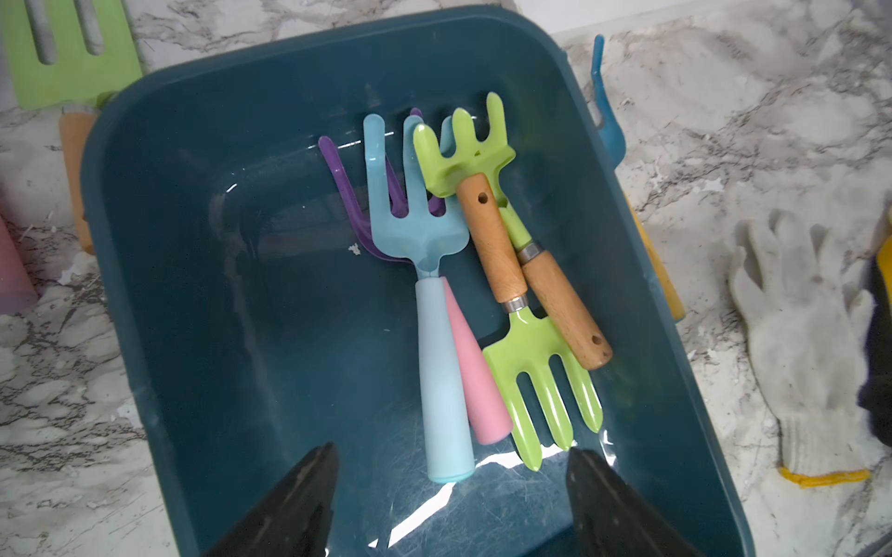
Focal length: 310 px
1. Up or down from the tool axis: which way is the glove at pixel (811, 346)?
Move down.
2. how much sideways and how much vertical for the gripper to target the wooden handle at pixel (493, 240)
Go 2.7 cm right and 2.1 cm up.
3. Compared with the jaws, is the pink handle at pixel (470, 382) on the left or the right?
The pink handle at pixel (470, 382)? right.
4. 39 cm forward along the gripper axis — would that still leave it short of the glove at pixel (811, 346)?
no
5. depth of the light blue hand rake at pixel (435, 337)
Around 17.5 cm.
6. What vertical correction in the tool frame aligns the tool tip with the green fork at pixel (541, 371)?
Shift 6.3 cm down.
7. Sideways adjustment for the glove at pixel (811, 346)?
Looks like 31.3 cm right.
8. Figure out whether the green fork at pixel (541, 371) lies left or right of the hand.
Easy: right.
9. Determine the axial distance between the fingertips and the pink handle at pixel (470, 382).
7.3 cm more.
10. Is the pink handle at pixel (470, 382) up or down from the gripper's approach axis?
It's down in the gripper's frame.
